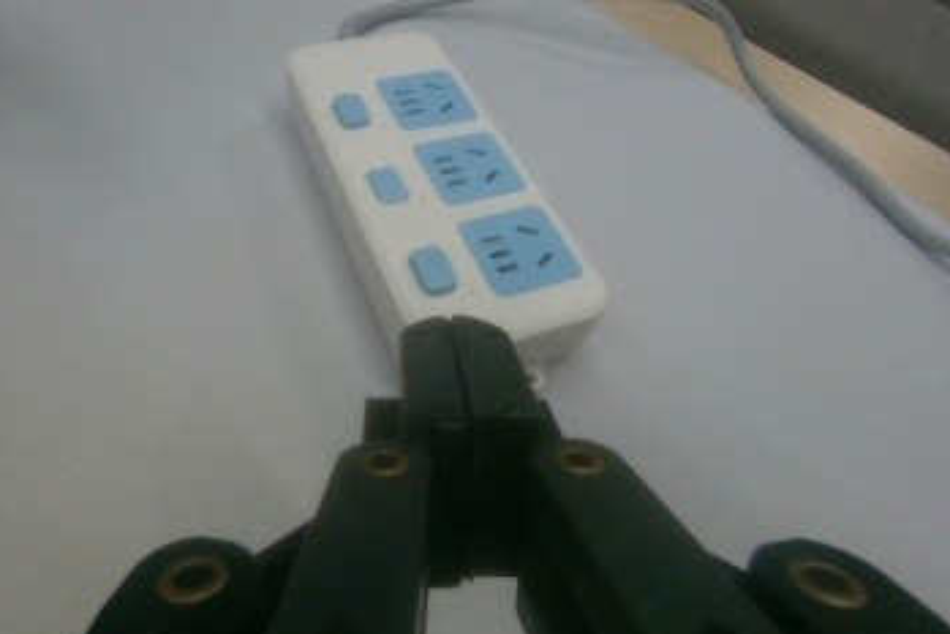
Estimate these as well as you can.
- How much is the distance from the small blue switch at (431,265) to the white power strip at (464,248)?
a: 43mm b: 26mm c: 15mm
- c: 15mm
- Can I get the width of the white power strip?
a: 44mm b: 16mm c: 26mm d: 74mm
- d: 74mm
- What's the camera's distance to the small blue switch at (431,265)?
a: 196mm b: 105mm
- a: 196mm
